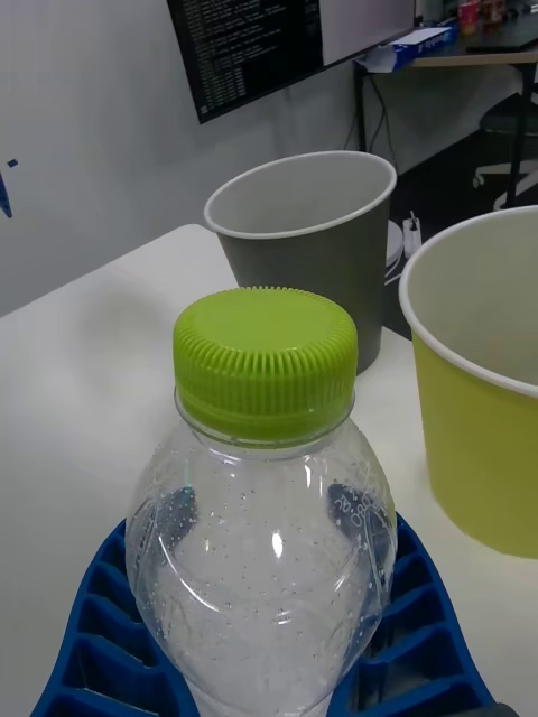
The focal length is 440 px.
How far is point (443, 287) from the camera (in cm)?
35.3
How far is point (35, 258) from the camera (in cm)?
169.2
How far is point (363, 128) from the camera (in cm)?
228.8
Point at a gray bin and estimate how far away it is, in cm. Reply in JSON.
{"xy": [331, 225], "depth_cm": 40.0}
